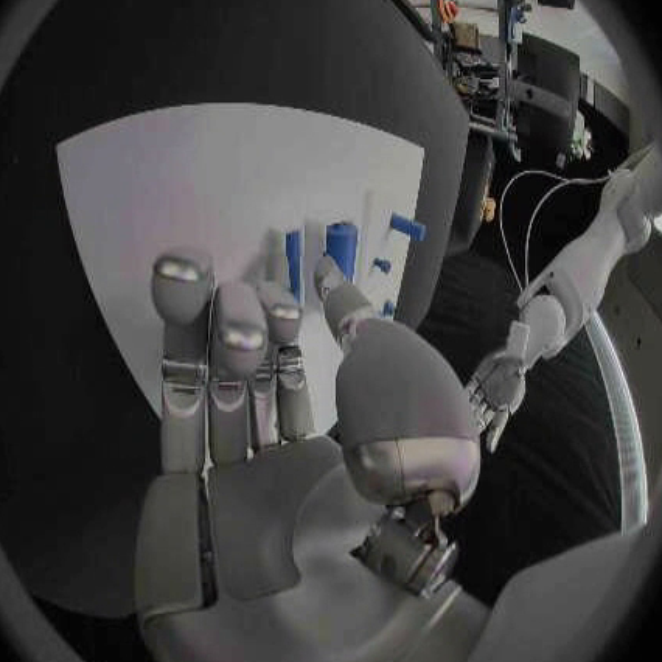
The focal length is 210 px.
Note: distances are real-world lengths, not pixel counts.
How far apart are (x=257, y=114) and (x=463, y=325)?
1.744m

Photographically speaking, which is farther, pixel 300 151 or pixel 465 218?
pixel 465 218

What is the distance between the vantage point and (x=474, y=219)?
3.793 ft

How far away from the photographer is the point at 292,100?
10.0 cm

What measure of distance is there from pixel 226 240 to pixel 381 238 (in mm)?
186

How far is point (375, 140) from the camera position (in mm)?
167

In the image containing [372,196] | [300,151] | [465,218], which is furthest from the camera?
[465,218]

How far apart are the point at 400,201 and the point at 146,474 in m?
0.362

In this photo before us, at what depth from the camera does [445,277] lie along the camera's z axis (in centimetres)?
191.4

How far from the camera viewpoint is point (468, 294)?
5.773ft

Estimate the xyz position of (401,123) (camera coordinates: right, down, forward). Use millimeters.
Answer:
(90, -197, 195)

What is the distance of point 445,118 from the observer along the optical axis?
11.32 inches

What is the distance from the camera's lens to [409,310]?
528mm

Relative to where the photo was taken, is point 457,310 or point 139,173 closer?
point 139,173

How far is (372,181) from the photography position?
187 millimetres

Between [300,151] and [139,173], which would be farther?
[300,151]

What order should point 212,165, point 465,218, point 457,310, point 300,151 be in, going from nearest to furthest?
1. point 212,165
2. point 300,151
3. point 465,218
4. point 457,310

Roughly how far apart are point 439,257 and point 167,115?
2.322ft

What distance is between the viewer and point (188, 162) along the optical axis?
0.074m

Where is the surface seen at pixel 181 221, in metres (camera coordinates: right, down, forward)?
(-0.076, -0.045, 0.084)

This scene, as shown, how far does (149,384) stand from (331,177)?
6.99 inches

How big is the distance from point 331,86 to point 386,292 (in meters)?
0.244

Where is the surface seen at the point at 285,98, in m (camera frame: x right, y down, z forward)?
(-0.026, -0.116, 0.096)
